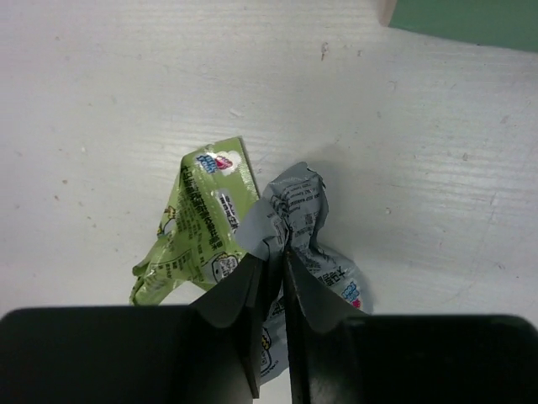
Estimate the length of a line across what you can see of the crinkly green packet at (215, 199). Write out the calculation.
Real size ≈ 8.2 cm
Edge pixels: (177, 287), (242, 141)
Apparent size = √((242 - 177)² + (287 - 141)²) = 160 px
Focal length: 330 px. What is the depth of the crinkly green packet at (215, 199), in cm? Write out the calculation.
Depth = focal length × real size / apparent size = 330 × 8.2 / 160 = 16.9 cm
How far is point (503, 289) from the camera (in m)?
0.161
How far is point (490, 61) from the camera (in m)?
0.128
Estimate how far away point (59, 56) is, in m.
0.172
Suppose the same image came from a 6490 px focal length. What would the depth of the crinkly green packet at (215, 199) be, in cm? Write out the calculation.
Depth = focal length × real size / apparent size = 6490 × 8.2 / 160 = 332.6 cm
